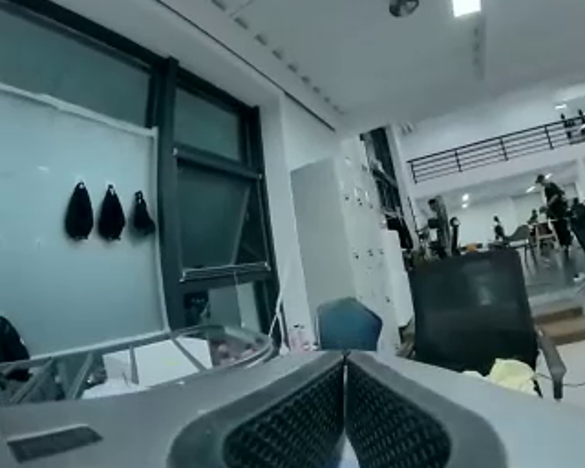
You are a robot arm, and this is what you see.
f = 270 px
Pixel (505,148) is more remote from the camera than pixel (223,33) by one hundred eighty centimetres.
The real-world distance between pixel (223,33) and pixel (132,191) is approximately one hundred twenty-eight centimetres.
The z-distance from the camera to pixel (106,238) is one hundred thirty-seven centimetres.
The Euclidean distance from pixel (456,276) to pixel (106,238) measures one hundred sixty-nine centimetres.
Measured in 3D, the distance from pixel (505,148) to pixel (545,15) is two hundred fifty-seven centimetres.
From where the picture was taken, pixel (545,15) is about one hundred thirty-nine centimetres away.
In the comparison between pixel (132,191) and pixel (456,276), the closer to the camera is pixel (456,276).
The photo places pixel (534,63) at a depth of two hundred four centimetres.
